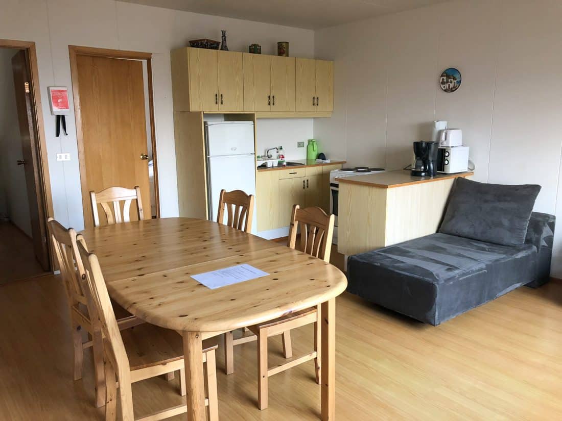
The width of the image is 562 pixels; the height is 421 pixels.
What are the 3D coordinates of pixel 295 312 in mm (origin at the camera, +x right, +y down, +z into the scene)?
(76, 535, 2318)

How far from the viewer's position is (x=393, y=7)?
184 inches

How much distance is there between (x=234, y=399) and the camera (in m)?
2.37

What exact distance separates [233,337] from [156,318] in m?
1.51

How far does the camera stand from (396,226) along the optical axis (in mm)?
3836

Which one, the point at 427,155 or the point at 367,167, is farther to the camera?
the point at 367,167

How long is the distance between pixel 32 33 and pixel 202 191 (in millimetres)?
2079

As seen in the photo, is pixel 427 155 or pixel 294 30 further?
pixel 294 30

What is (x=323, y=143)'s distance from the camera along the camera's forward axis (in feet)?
20.0

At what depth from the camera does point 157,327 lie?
212cm

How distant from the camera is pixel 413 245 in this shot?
3.78 m

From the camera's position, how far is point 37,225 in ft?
14.7

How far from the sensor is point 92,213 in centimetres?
317

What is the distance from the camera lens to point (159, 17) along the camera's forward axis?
4.62 meters

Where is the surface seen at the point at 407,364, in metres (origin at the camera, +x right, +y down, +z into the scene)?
(0.78, 0.95, 2.72)

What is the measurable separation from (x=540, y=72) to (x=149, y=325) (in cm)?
383

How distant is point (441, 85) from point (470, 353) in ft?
9.44

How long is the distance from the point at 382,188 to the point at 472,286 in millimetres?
1043

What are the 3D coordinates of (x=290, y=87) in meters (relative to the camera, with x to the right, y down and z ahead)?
(0.11, -1.49, 5.34)

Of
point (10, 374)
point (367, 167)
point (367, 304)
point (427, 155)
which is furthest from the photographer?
point (367, 167)

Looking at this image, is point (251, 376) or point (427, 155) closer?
point (251, 376)

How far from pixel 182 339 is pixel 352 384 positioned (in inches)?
41.9

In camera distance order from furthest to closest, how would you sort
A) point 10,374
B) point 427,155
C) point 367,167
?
point 367,167 > point 427,155 > point 10,374
